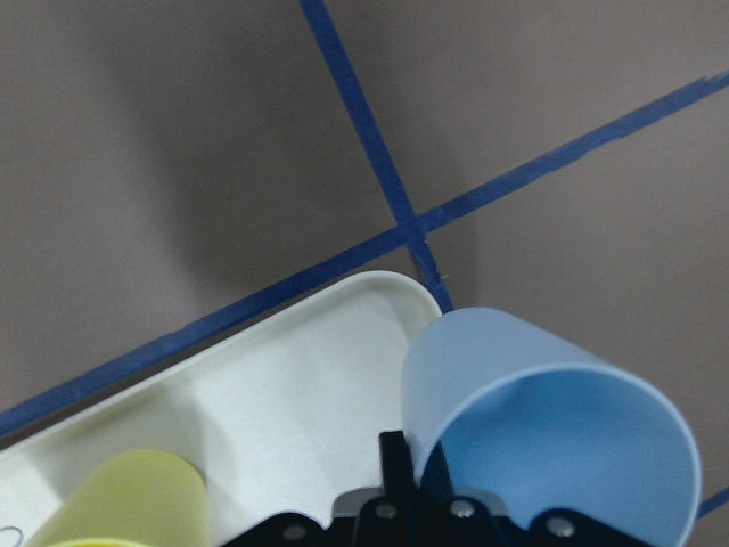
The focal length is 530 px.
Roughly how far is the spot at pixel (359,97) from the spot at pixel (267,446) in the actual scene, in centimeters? Approximately 18.5 centimeters.
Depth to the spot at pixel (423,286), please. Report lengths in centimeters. About 28.6 centimeters.
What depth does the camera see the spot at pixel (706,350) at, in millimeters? That's 338 millimeters.
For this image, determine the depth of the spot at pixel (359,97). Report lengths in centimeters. Looks like 26.1 centimeters.
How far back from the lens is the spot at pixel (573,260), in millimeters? The spot at pixel (573,260) sits about 304 millimeters away.
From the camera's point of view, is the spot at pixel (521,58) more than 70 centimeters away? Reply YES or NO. NO
